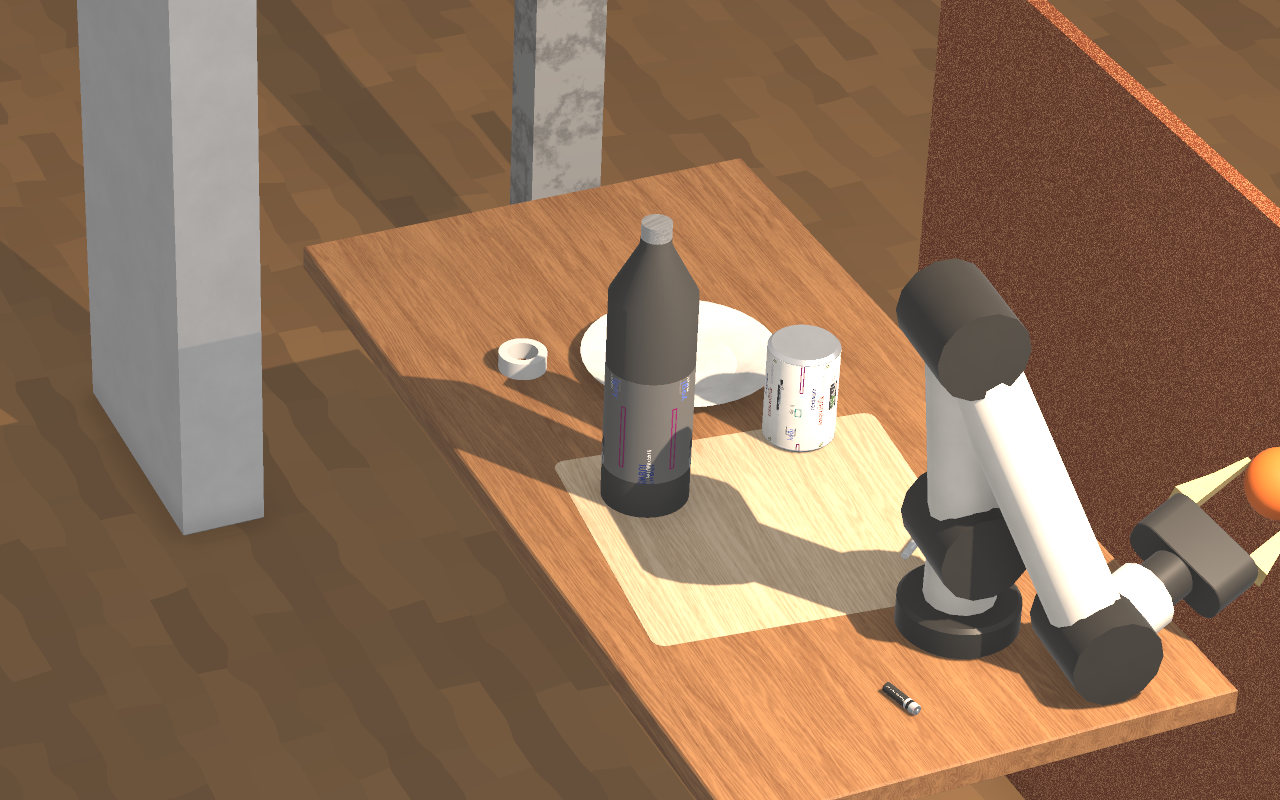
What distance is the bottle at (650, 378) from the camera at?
approximately 4.0 m
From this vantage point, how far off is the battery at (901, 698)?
approximately 3.9 m
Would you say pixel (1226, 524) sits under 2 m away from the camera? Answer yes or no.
no
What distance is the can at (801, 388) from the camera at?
approximately 4.2 m
